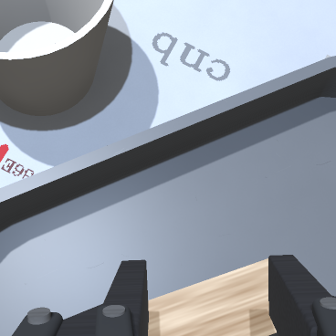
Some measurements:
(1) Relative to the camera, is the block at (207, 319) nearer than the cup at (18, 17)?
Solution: yes
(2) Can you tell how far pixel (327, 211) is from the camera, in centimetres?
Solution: 27.9 centimetres.
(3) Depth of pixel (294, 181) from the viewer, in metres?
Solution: 0.282 metres, roughly.
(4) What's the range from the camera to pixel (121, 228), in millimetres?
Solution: 265 millimetres, roughly.
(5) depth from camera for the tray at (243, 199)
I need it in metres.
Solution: The camera is 0.276 metres from the tray at (243, 199).
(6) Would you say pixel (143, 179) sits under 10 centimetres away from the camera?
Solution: no
